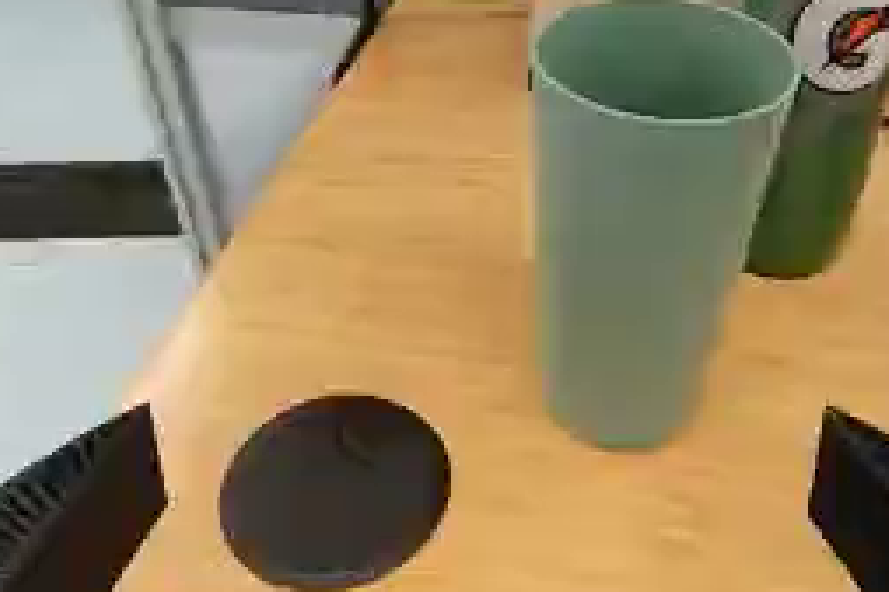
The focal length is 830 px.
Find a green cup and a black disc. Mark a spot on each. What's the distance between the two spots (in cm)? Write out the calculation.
Green cup: at (673, 148), depth ≈ 24.7 cm
Black disc: at (337, 492), depth ≈ 33.7 cm
Difference across the image ≈ 17.4 cm
Depth difference = 33.7 - 24.7 = 9.0 cm
Straight-line distance = √(difference across the image² + depth difference²) = √(17.4² + 9.0²) = 19.6 cm
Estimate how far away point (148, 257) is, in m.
1.535
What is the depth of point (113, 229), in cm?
160.1
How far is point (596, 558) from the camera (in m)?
0.314
